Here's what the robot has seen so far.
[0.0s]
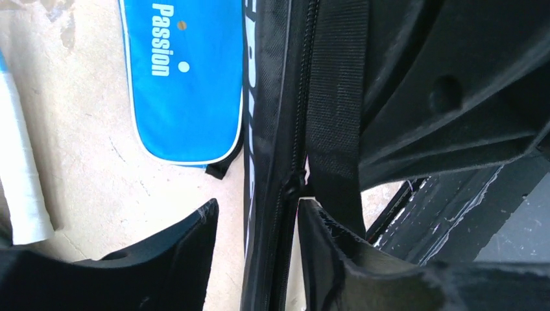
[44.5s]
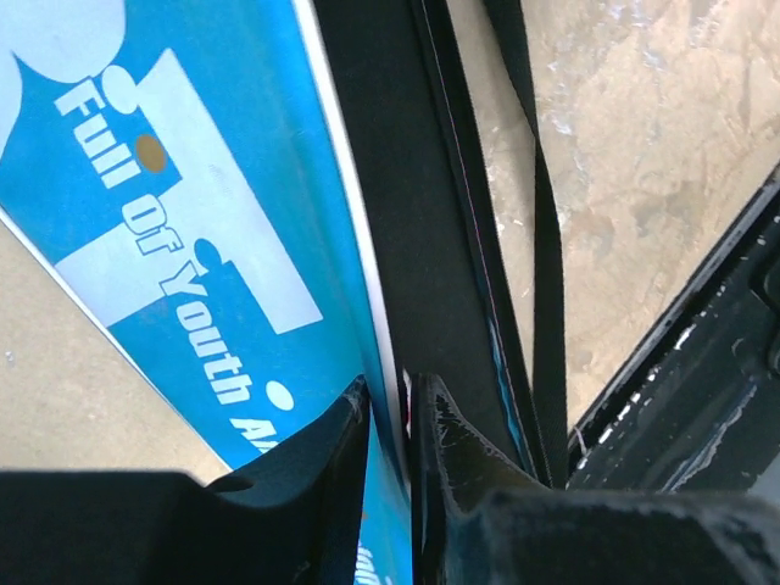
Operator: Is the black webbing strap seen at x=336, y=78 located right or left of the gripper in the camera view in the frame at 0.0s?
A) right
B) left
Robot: A
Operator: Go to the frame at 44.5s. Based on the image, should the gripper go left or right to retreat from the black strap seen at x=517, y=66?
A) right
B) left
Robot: B
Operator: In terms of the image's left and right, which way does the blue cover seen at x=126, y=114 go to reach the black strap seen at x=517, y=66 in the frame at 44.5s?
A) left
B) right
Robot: B
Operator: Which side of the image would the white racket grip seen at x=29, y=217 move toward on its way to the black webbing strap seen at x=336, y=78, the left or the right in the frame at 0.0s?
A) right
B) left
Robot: A
